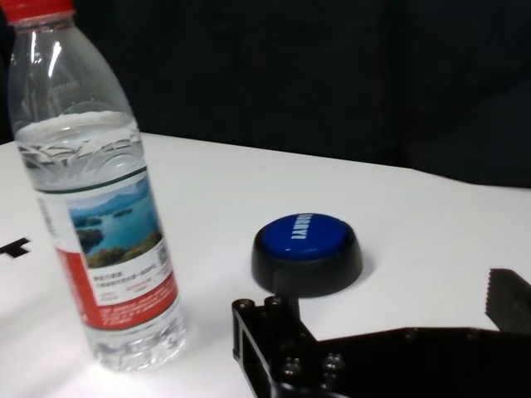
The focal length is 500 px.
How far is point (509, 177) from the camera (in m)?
0.494
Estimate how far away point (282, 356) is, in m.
0.111
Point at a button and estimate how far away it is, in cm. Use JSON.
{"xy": [306, 244], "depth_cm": 36.3}
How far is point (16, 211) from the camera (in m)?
0.573
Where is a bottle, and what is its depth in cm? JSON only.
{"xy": [95, 215], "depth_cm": 26.4}
